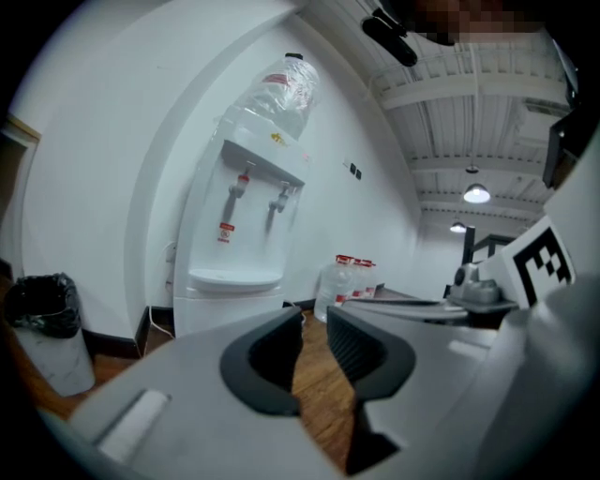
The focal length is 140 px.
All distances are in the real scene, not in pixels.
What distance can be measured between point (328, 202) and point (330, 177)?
20.5 centimetres

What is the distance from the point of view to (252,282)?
30.5cm

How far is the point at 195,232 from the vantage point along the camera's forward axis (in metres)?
0.244

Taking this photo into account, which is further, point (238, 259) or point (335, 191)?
point (335, 191)

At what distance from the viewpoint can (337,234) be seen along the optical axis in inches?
48.61

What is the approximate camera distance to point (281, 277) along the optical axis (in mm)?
387

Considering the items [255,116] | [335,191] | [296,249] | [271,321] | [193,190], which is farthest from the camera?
[335,191]

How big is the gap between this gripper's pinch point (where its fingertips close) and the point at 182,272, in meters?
0.269

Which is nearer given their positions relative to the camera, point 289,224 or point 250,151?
point 250,151

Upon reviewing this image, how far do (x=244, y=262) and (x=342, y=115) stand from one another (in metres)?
1.585

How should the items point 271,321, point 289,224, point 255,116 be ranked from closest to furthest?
point 271,321 < point 255,116 < point 289,224

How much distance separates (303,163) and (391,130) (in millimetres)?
2849

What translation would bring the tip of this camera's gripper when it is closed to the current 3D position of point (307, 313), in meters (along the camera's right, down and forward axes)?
(0.020, 0.522, 0.887)

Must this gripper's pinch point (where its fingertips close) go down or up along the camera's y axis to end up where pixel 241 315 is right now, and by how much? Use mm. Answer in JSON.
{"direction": "down", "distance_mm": 144}

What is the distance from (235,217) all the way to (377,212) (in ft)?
6.045

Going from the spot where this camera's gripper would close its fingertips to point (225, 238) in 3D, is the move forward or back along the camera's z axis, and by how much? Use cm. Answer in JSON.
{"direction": "forward", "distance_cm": 19.1}

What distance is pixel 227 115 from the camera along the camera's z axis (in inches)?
8.76

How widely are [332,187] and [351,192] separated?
28.6 centimetres

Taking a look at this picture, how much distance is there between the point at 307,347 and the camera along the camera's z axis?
2.075 ft

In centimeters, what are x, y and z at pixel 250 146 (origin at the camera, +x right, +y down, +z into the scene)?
(-11.7, -20.5, 27.2)

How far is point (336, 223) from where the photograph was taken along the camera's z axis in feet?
3.939

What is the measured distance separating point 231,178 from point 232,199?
0.047 metres

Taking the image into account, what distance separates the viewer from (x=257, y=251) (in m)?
0.359

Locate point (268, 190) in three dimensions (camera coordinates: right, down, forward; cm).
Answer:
(-9.2, -12.6, 35.6)

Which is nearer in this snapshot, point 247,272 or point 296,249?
point 247,272

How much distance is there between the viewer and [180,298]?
0.220 metres

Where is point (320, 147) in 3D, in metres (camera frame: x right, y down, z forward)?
(0.130, -0.707, 0.984)
